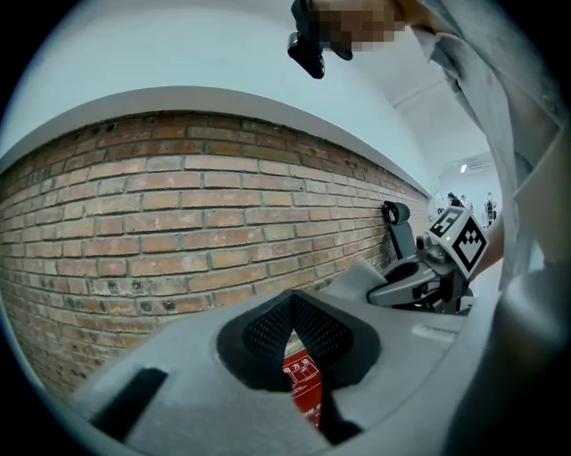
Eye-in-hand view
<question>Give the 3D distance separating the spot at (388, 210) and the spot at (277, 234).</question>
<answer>Looks like 85.9cm.</answer>
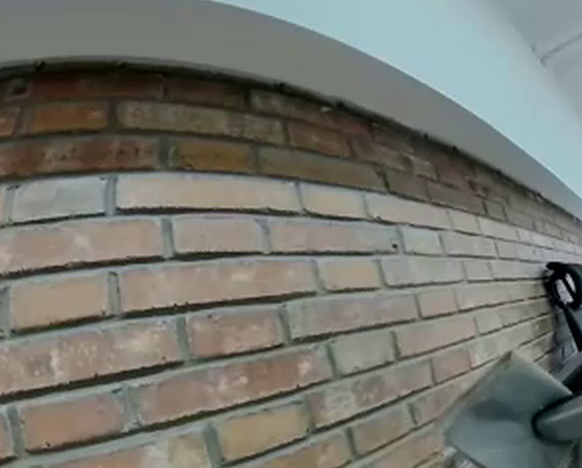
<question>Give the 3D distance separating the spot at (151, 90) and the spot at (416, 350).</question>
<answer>Looks like 55.5cm.</answer>
